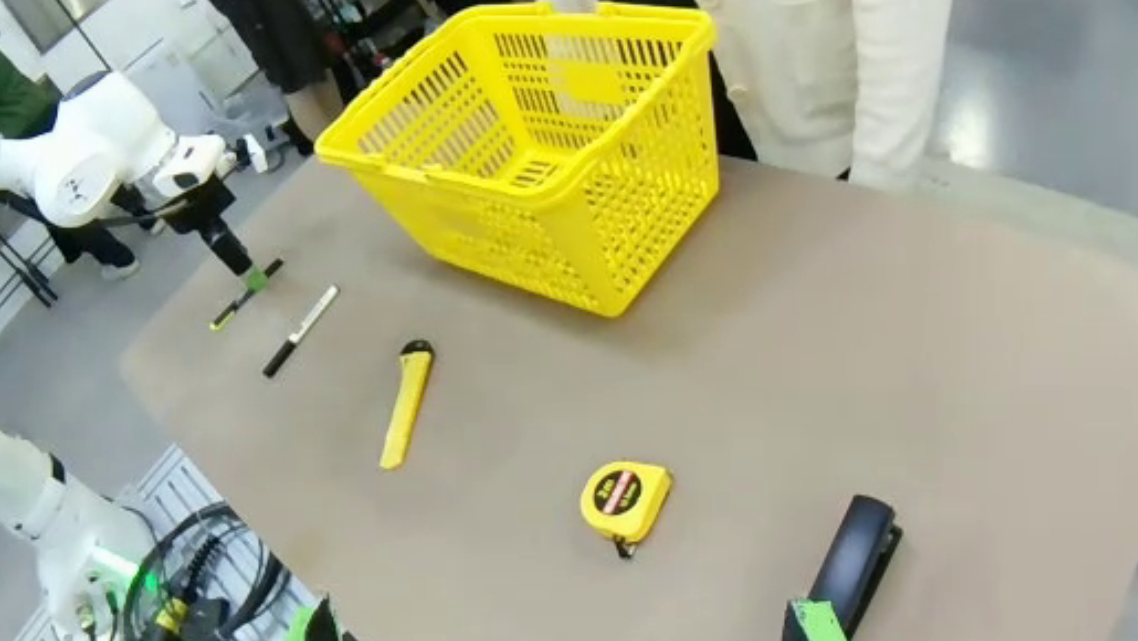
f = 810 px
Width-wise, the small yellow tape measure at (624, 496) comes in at 0.06 m.
